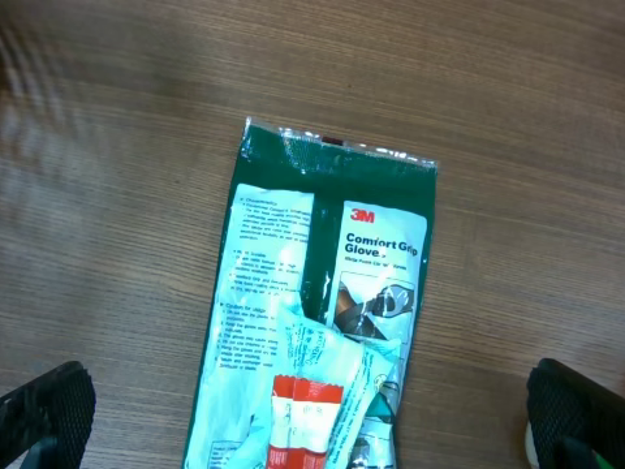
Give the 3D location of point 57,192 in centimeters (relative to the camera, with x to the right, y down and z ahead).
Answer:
(-16.1, -2.7, 26.7)

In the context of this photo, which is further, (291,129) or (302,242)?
(291,129)

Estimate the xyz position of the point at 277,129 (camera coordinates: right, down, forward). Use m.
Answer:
(-0.024, -0.072, 0.291)

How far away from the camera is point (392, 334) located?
0.860ft

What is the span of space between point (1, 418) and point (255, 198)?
0.212 metres

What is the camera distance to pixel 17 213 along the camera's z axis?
0.857 ft

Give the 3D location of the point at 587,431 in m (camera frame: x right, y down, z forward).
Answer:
(0.049, 0.035, 0.074)

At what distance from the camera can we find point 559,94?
1.085 ft

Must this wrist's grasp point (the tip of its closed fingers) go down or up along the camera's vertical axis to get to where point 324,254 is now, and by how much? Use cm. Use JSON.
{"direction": "up", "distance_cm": 2.1}

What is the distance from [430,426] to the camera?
0.274m

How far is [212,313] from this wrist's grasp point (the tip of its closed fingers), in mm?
173

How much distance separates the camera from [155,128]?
0.925ft

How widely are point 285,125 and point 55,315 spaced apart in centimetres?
19.0

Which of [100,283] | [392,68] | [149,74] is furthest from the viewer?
[392,68]

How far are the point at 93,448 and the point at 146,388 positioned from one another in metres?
0.044

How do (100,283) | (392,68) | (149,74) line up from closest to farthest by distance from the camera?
(100,283)
(149,74)
(392,68)

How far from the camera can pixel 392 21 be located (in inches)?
12.64

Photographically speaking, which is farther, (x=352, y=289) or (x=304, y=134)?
(x=304, y=134)

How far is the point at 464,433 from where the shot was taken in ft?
0.907

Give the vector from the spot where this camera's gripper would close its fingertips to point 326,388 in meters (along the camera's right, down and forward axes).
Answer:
(0.007, 0.043, 0.116)

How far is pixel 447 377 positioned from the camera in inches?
11.06

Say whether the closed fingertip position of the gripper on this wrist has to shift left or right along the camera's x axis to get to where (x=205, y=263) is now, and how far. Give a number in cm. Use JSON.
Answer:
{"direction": "left", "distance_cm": 6.9}

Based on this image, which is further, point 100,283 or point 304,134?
point 304,134

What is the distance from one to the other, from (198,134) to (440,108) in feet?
0.580

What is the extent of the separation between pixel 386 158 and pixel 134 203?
0.561 feet

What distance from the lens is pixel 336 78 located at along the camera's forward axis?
0.306 m
